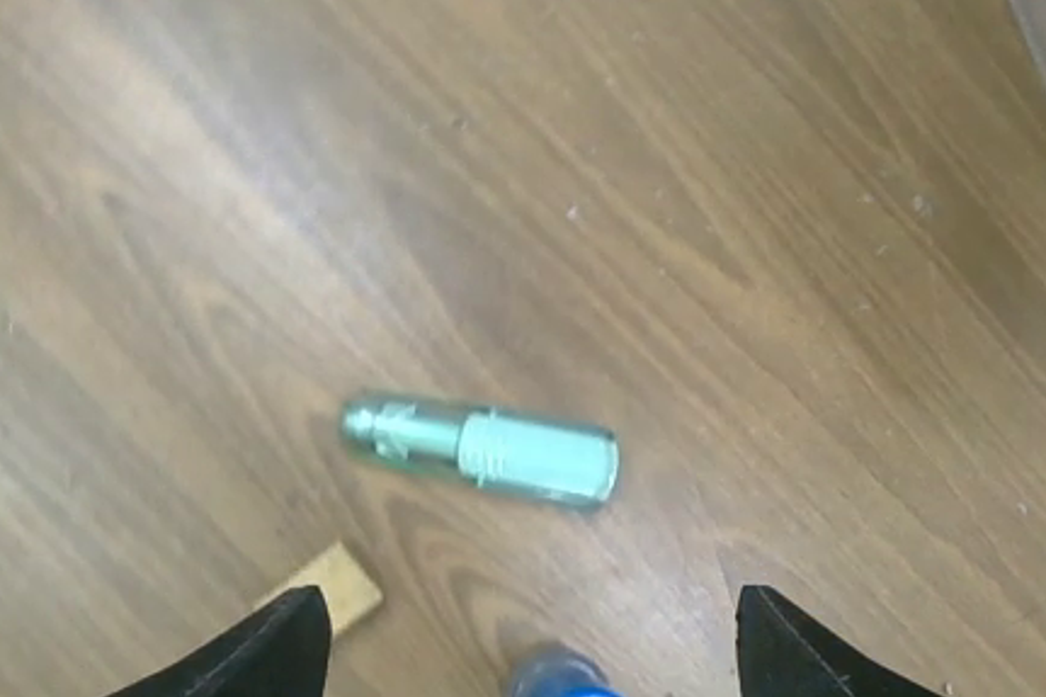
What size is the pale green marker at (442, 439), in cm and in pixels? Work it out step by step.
Actual size ≈ 8.6 cm
Opposite edges: (343, 421), (618, 472)
Size in pixels = √((618 − 343)² + (472 − 421)²) = 280 px
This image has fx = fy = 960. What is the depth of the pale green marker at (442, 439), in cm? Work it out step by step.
Distance = focal length × actual size ÷ size in pixels = 960 × 8.6 ÷ 280 = 29.5 cm
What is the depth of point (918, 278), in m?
0.33
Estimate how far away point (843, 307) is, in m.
0.33
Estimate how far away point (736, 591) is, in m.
0.32
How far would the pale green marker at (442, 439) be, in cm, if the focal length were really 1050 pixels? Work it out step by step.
Distance = focal length × actual size ÷ size in pixels = 1050 × 8.6 ÷ 280 = 32.2 cm
